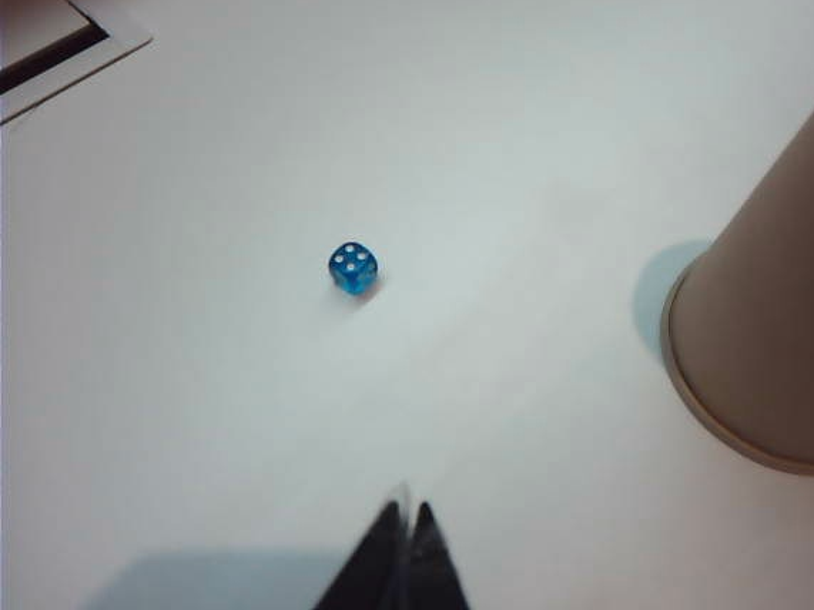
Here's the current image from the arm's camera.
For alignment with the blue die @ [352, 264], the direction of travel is left.
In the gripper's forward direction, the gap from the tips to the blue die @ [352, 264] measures 0.111 m.
